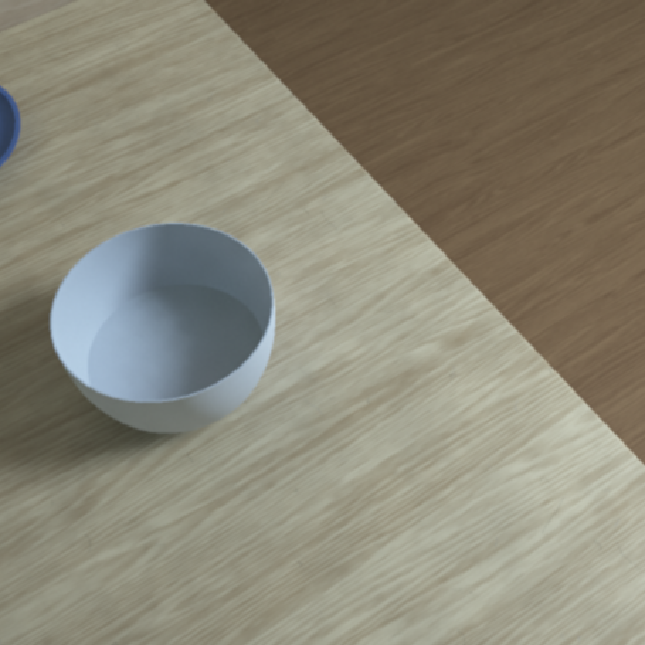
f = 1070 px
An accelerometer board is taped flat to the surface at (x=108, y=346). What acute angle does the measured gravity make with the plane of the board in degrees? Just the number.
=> 90
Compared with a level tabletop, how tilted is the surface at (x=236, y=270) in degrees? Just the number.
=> 79
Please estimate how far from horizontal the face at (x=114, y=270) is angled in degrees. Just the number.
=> 81
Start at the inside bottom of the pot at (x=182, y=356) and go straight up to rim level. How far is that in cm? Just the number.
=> 6.5
